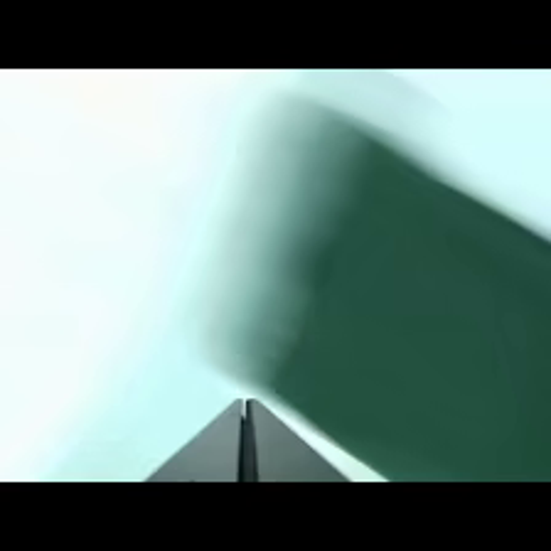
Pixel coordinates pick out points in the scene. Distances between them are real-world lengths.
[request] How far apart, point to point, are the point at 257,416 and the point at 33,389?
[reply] 37.9 cm
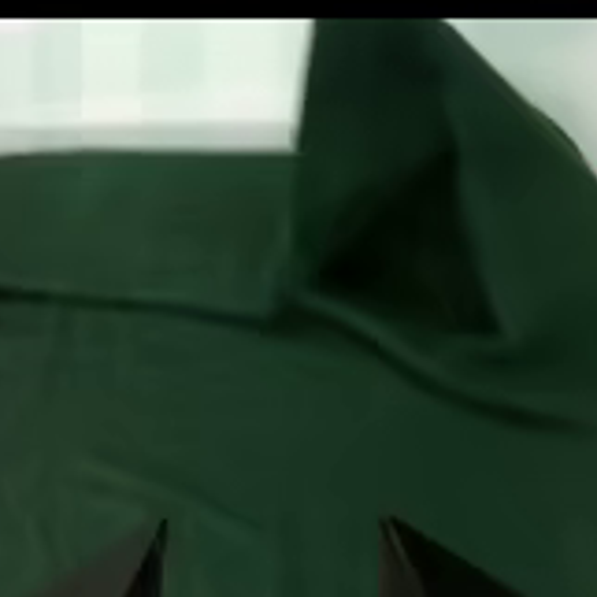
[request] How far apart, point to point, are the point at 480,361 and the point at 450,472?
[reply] 3.9 cm
